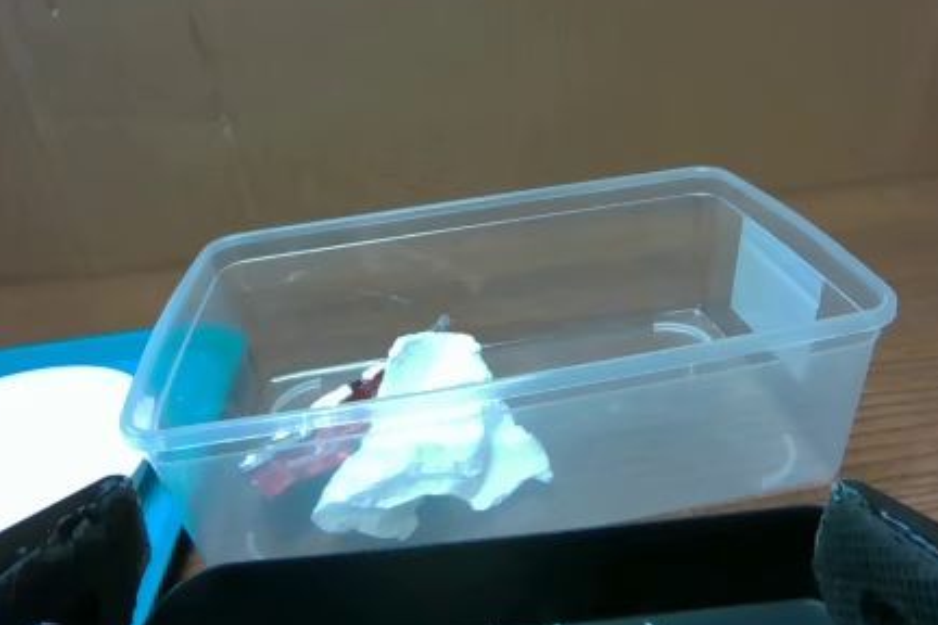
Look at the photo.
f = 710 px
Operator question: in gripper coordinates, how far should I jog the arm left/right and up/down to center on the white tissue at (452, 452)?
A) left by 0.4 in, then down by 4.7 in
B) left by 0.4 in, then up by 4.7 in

A)

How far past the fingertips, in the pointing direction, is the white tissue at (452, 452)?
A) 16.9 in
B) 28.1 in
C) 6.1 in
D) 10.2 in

C)

